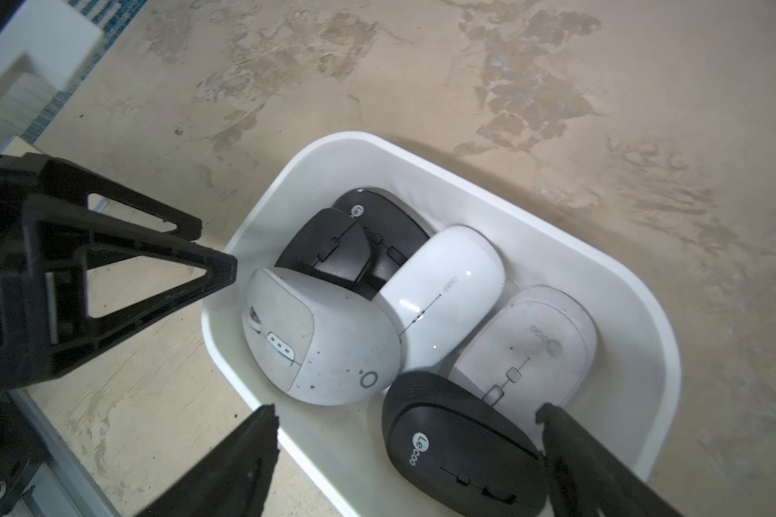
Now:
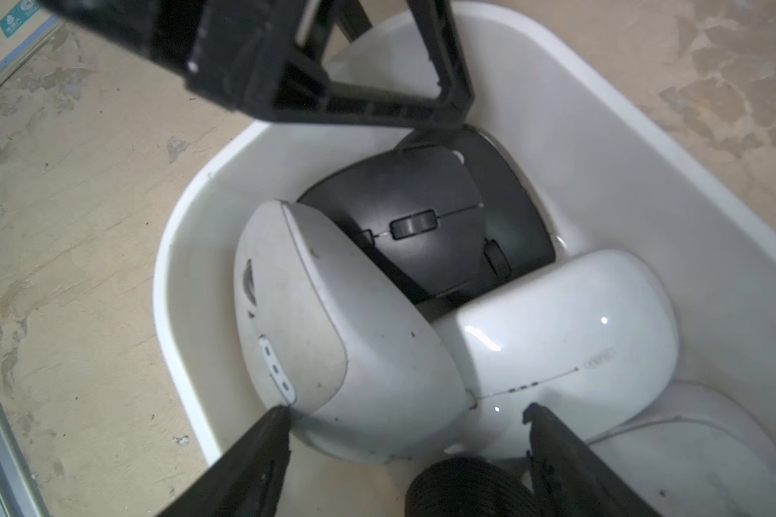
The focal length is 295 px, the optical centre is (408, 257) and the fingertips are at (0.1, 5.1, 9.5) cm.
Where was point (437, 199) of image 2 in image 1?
[334, 231]
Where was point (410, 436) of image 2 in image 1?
[363, 349]
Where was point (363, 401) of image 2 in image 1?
[328, 333]
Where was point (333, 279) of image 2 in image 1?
[295, 284]
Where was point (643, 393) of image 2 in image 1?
[484, 296]
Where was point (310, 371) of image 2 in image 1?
[296, 331]
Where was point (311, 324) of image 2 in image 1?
[289, 307]
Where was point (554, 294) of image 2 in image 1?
[420, 261]
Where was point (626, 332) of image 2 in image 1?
[461, 266]
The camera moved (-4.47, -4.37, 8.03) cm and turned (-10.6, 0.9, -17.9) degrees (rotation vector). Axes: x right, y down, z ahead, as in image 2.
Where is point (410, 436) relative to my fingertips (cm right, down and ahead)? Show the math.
Match in image 1: (363, 349)
Lens distortion: small
Corrected for the turn = (363, 349) rotated by (10.6, -0.9, 17.9) degrees = (343, 275)
Parallax in y = 275 - 436 = -161 px
Pixels from centre = 275 - 257 = 18 px
Depth = (focal length × move down - pixels from centre × move ahead) / parallax = (295 × (-4.37) - 18 × 8.03) / (-161) = (-1289.15 - 144.54) / (-161) = -1433.69 / (-161) = 8.9 cm
Right of the camera ≈ 0.1 cm
Down from the camera ≈ 5.1 cm
From the fingertips = (right, down, depth) - fingertips = (0.1, 5.1, 8.9) - (0.1, 5.1, 9.5) = (0.0, 0.0, -0.6) cm
Between the fingers? yes
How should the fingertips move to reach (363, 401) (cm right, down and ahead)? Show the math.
Match in image 1: (328, 333)
Lens distortion: small
Corrected for the turn = (328, 333) rotated by (10.6, -0.9, 17.9) degrees = (314, 250)
Parallax in y = 250 - 401 = -151 px
Pixels from centre = 250 - 257 = -7 px
Depth = (focal length × move down - pixels from centre × move ahead) / parallax = (295 × (-4.37) - (-7) × 8.03) / (-151) = (-1289.15 - (-56.21)) / (-151) = -1232.94 / (-151) = 8.2 cm
Right of the camera ≈ -1.2 cm
Down from the camera ≈ 3.7 cm
From the fingertips = (right, down, depth) - fingertips = (-1.2, 3.7, 8.2) - (0.1, 5.1, 9.5) = (-1.3, -1.4, -1.3) cm
Between the fingers? no
